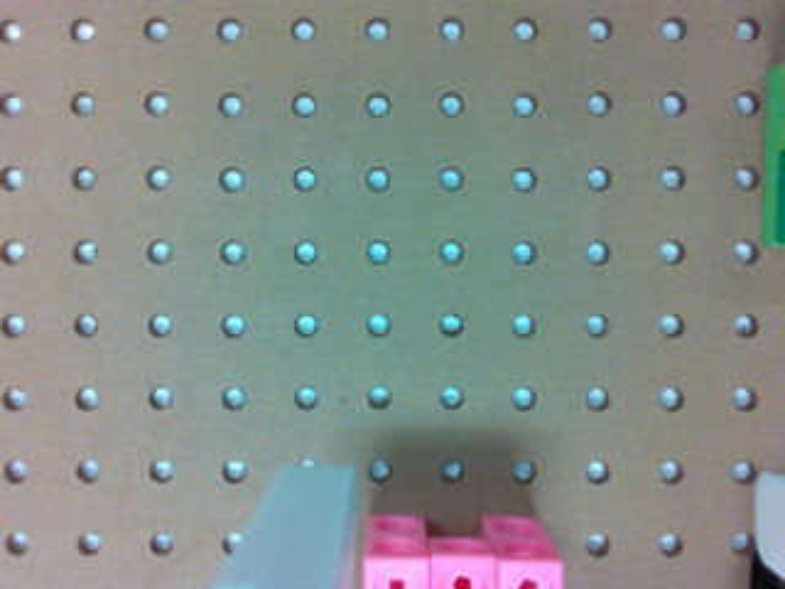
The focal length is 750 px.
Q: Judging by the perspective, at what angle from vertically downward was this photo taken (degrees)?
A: About 2°.
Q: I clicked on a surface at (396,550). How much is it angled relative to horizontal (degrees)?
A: About 89°.
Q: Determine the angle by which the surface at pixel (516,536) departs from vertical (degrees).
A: About 0°.
